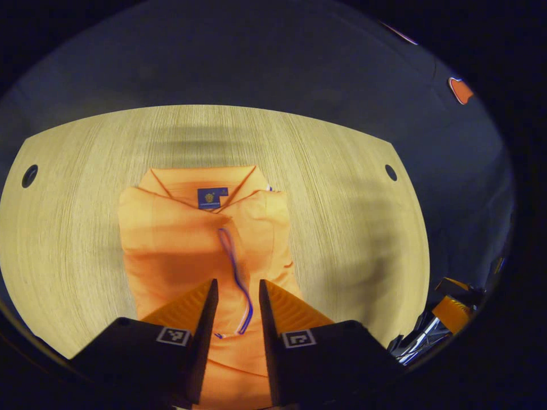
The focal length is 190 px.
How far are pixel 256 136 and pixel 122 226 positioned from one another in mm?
273

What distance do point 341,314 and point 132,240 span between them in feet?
1.133

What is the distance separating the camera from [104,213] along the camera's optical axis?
16.8 centimetres

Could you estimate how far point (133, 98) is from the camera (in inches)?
7.54

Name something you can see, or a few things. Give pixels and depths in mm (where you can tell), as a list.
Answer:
- orange shirt [195, 239]: 194 mm
- small blue label [212, 197]: 230 mm
- wooden tabletop [64, 228]

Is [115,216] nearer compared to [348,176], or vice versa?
[115,216]

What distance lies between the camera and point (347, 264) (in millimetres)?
279

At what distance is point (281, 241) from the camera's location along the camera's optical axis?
0.782 ft

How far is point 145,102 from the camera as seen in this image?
0.707ft

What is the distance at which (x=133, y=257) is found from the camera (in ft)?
0.532

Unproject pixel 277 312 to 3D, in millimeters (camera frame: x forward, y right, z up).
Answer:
(95, 6, -76)

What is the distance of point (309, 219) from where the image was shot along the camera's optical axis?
0.280 metres

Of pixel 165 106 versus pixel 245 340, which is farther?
pixel 165 106

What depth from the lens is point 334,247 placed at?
0.280 meters

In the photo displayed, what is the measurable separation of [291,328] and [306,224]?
0.206m

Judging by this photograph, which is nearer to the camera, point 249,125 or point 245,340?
point 245,340

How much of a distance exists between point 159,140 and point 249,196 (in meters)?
0.188

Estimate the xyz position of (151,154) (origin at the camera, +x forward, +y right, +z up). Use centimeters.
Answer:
(22.8, -18.6, 9.3)
